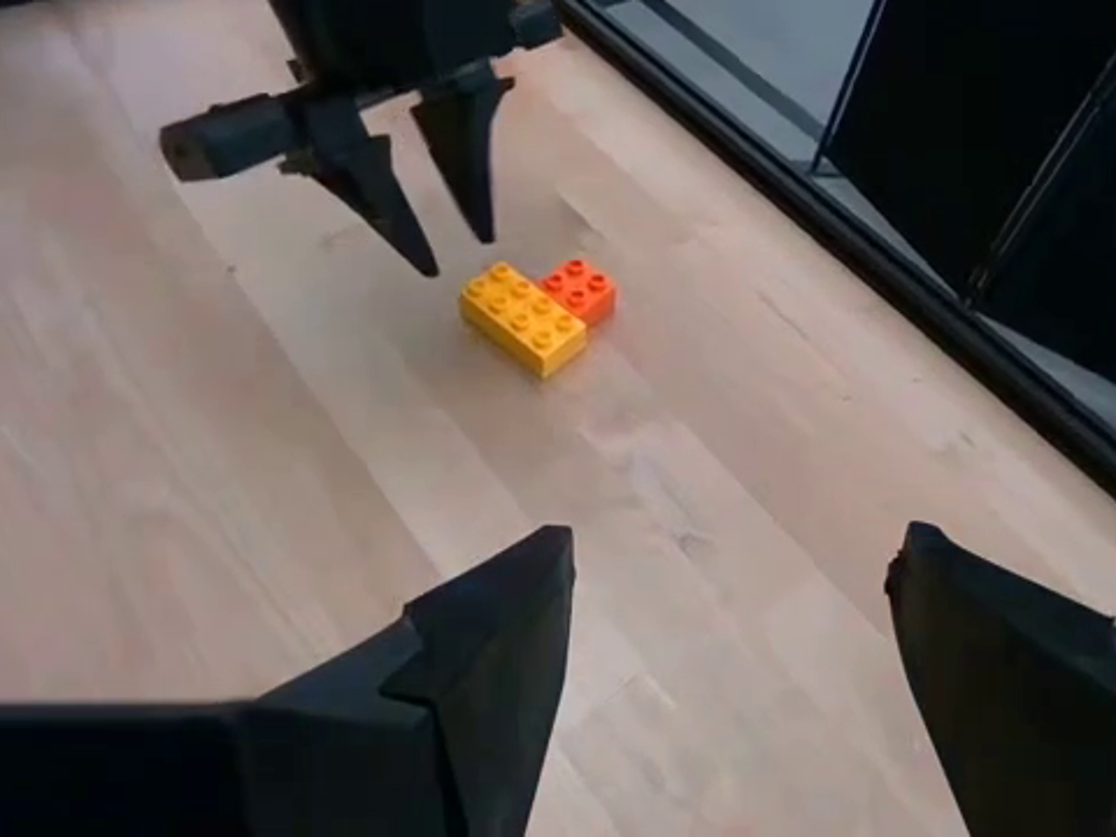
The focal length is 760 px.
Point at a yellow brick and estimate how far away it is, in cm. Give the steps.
Pixel: (508, 310)
Endpoints: (472, 282), (572, 357)
Apparent size = √((572 - 472)² + (357 - 282)²) = 125 px
Actual size ≈ 6.7 cm
Depth = focal length × actual size / apparent size = 760 × 6.7 / 125 = 40.7 cm
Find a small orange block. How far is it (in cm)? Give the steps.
Pixel: (580, 287)
Endpoints: (558, 270), (609, 310)
Apparent size = √((609 - 558)² + (310 - 270)²) = 65 px
Actual size ≈ 3.5 cm
Depth = focal length × actual size / apparent size = 760 × 3.5 / 65 = 40.9 cm
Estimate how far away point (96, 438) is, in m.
0.346
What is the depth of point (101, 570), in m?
0.314
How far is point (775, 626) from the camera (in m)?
0.337
